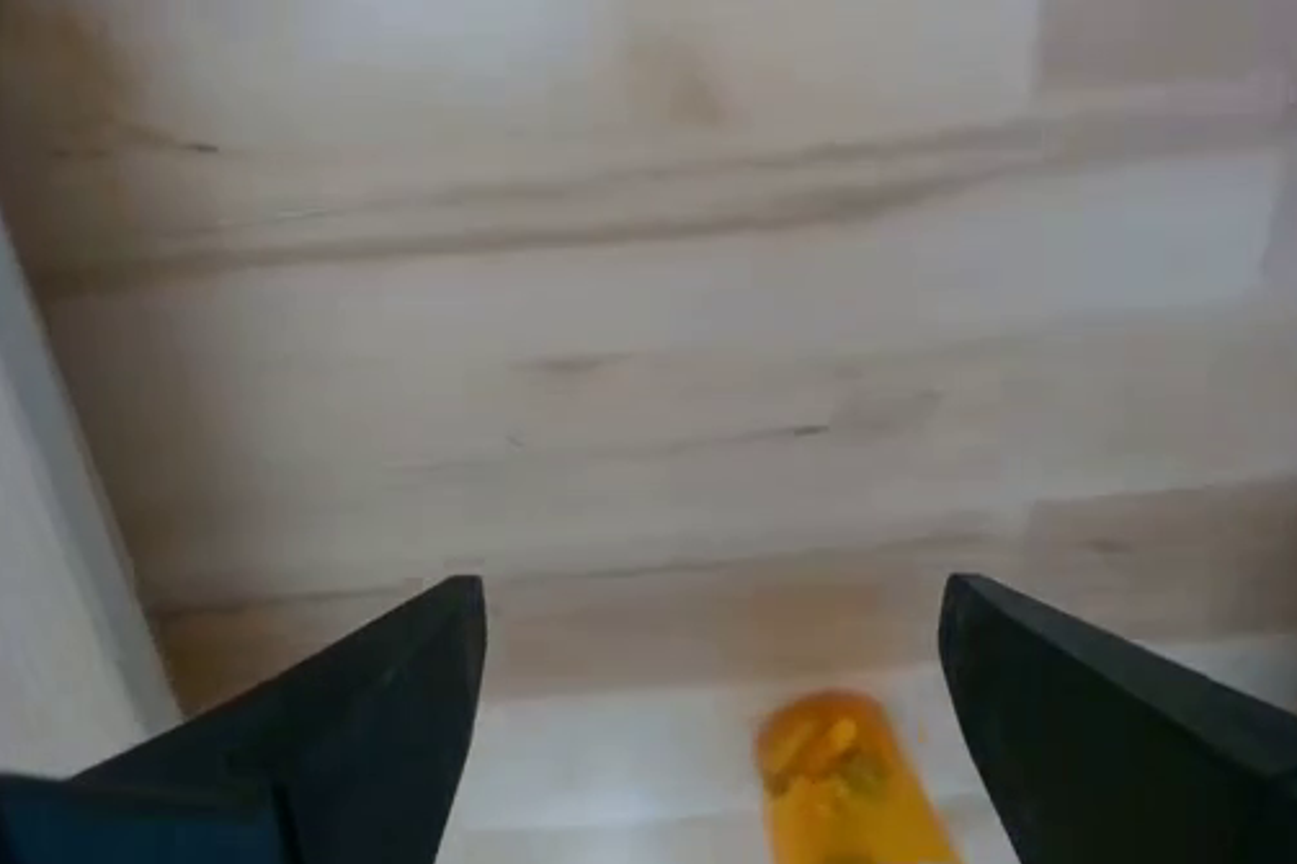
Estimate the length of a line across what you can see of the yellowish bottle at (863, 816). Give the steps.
Real size ≈ 3.9 cm
Edge pixels: (768, 833), (931, 805)
Apparent size = √((931 - 768)² + (833 - 805)²) = 165 px
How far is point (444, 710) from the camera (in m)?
0.089
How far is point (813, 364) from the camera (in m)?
0.191
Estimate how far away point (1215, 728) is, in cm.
6.5
